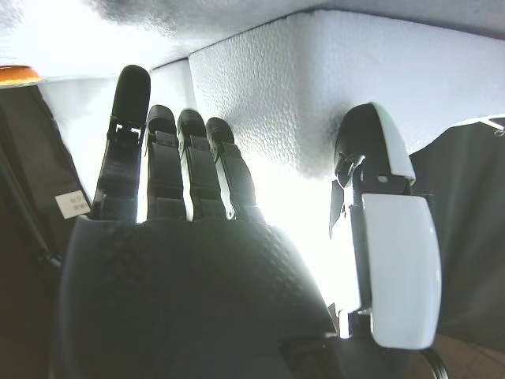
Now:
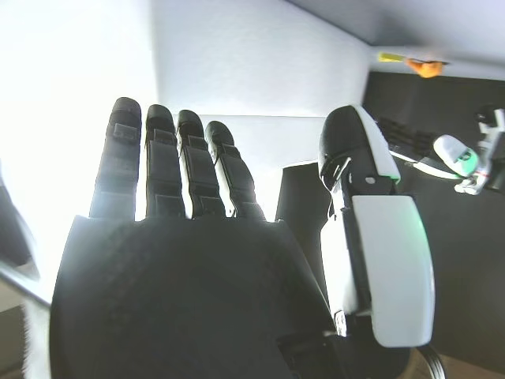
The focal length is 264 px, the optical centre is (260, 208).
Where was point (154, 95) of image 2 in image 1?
[186, 175]
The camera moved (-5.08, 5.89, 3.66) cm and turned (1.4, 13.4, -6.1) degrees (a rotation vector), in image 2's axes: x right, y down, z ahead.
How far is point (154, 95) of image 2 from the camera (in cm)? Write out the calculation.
In image 1: (186, 175)
Lens distortion: small
Without the rotation = (186, 175) rotated by (-1.4, -13.4, 6.1) degrees = (118, 167)
Disparity in y = 167 − 95 = 72 px
Pixels from centre = 167 − 208 = -41 px
Depth = (focal length × move down − pixels from centre × move ahead) / disparity = (264 × 5.89 − (-41) × 3.66) / 72 = (1554.96 − (-150.06)) / 72 = 1705.02 / 72 = 23.7 cm
